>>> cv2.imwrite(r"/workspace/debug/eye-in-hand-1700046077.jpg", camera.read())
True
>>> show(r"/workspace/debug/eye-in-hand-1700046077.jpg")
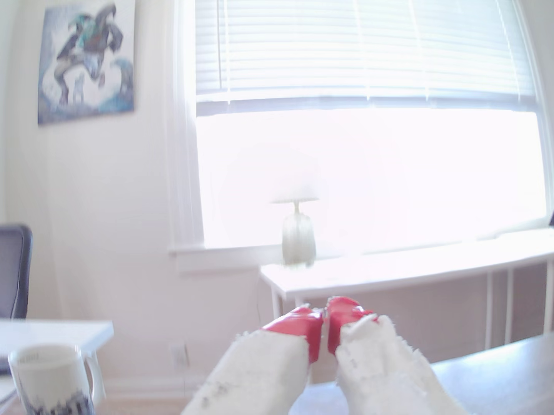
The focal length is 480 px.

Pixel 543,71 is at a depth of 2.06 m.
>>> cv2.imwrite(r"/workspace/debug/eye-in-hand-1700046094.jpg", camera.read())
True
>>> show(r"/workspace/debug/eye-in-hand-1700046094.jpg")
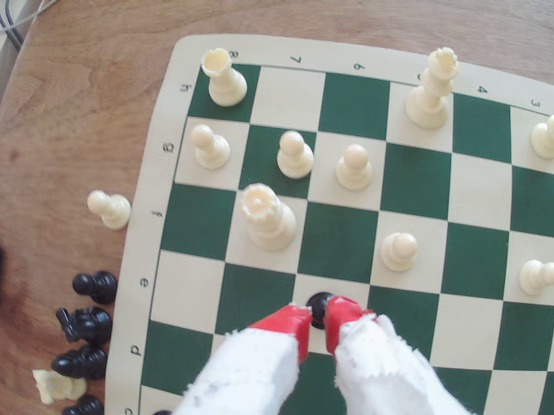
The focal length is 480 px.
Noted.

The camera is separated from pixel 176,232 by 0.25 m.
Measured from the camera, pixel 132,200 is 0.26 m away.
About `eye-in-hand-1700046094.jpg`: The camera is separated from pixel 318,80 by 0.26 m.
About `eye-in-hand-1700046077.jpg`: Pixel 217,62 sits 1.92 m from the camera.
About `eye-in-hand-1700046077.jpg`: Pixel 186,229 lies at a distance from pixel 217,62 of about 0.71 m.
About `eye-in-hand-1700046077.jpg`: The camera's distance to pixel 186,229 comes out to 1.89 m.
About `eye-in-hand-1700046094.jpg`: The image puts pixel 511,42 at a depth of 0.25 m.
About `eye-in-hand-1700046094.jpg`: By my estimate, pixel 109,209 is 0.24 m from the camera.
